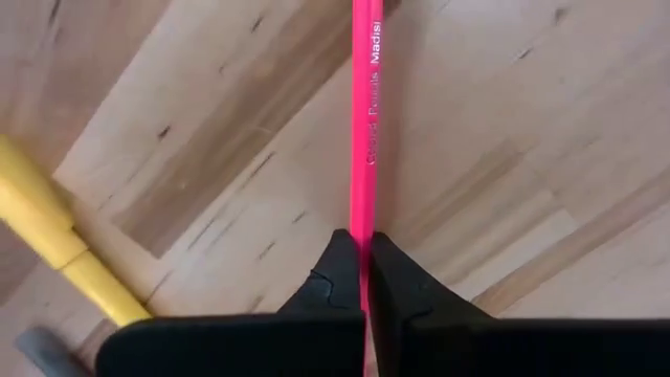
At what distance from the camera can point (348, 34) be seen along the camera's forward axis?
8.9 cm

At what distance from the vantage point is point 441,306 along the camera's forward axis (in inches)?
2.42

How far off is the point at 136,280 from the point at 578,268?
0.499ft

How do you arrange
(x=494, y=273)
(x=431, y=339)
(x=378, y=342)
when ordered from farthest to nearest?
(x=494, y=273) → (x=378, y=342) → (x=431, y=339)

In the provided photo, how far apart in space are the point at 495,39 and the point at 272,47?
0.059 m

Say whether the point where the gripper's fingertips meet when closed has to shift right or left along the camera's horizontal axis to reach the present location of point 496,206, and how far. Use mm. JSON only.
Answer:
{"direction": "right", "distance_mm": 39}

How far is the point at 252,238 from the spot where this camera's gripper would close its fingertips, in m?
0.038

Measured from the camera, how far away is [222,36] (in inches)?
3.54

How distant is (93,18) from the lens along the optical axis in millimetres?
89

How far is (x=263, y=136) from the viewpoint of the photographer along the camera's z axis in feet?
0.326

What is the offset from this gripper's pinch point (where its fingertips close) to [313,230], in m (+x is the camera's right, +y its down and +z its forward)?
(-0.018, -0.006, 0.000)

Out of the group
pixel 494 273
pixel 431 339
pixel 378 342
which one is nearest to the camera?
pixel 431 339

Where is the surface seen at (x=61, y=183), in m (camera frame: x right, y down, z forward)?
(-0.088, -0.002, 0.108)

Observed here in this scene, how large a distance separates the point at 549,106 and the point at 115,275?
0.150 m

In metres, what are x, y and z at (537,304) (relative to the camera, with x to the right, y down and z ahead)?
(0.070, 0.039, 0.117)

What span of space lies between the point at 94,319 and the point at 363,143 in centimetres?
12.1

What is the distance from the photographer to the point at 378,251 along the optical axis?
0.089 meters

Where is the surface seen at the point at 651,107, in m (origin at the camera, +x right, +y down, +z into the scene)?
(0.086, -0.023, 0.092)

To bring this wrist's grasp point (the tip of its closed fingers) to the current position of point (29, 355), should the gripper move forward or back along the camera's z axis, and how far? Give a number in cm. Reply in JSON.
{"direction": "forward", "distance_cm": 2.2}

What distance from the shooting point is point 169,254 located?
11.5 centimetres

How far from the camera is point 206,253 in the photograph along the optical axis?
114 mm

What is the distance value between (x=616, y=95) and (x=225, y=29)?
0.107m

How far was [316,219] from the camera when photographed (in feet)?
0.356

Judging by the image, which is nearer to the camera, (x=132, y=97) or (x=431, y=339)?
(x=431, y=339)

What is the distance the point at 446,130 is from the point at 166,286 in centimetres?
10.8

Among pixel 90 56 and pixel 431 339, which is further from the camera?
pixel 90 56
